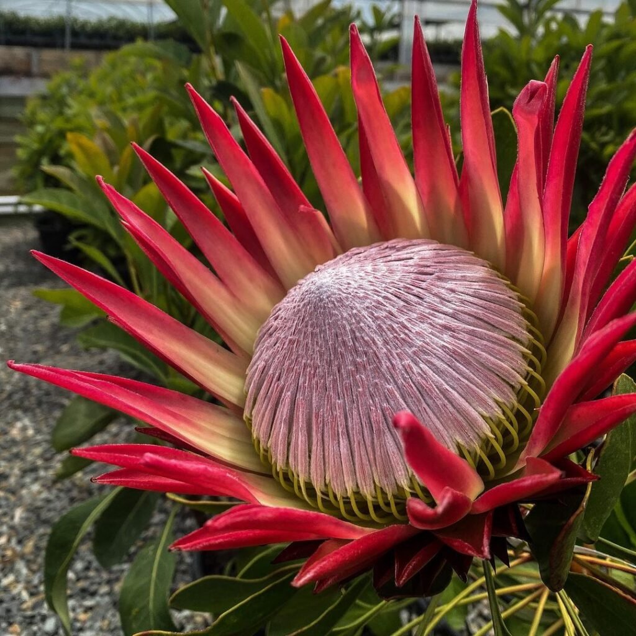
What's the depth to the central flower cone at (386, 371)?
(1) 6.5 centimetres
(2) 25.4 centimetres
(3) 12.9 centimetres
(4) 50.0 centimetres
2
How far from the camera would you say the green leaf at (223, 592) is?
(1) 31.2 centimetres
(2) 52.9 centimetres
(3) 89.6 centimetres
1
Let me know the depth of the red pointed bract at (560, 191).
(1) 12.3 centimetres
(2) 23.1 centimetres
2
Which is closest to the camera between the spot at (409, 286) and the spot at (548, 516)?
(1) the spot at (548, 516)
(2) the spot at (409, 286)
1
